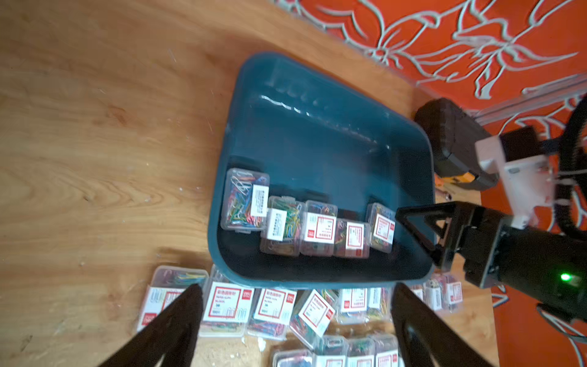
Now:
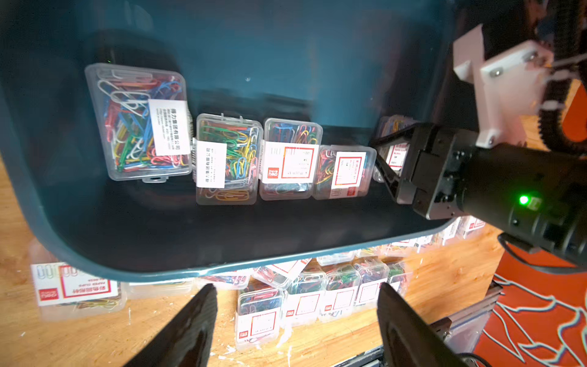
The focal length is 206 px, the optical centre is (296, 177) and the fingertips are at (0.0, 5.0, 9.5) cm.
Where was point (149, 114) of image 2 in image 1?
[251, 192]
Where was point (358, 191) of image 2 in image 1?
[363, 253]
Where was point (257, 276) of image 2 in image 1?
[292, 330]
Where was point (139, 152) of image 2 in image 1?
[240, 214]
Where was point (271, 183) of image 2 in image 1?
[309, 241]
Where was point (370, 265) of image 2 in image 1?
[381, 335]
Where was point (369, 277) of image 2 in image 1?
[382, 348]
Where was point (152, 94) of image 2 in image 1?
[253, 183]
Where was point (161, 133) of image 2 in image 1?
[255, 203]
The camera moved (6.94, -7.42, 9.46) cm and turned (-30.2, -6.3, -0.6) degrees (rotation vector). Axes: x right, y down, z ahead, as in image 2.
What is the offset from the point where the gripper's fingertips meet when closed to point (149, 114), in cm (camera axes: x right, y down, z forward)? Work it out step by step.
Same point in image 1: (251, 192)
Lens distortion: small
Without the rotation = (251, 192) rotated by (30.2, 6.3, 0.6) degrees = (272, 77)
Parallax in x = 272 - 149 = 123 px
Pixels from centre = 272 - 296 = -24 px
Depth = (focal length · move right - pixels from centre · move ahead) / parallax = (206 · 6.94 - (-24) · 9.46) / 123 = (1429.64 - (-227.04)) / 123 = 1656.68 / 123 = 13.5 cm
Right of the camera ≈ -9.7 cm
Down from the camera ≈ -3.9 cm
From the fingertips = (right, down, depth) - fingertips = (-9.7, -3.9, 13.5) - (0.0, 5.0, 9.5) = (-9.7, -8.9, 4.0) cm
Between the fingers? no
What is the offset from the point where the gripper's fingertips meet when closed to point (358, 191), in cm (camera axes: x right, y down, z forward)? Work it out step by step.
Same point in image 1: (363, 253)
Lens distortion: small, but non-square pixels can throw off triangulation
Depth ≈ 22.5 cm
Right of the camera = (x - centre x) · depth / focal length = (358 - 296) · 22.5 / 206 = 6.8 cm
Down from the camera = (y - centre y) · depth / focal length = (191 - 177) · 22.5 / 206 = 1.5 cm
From the fingertips = (right, down, depth) - fingertips = (6.8, 1.5, 22.5) - (0.0, 5.0, 9.5) = (6.8, -3.5, 13.0) cm
Between the fingers? no
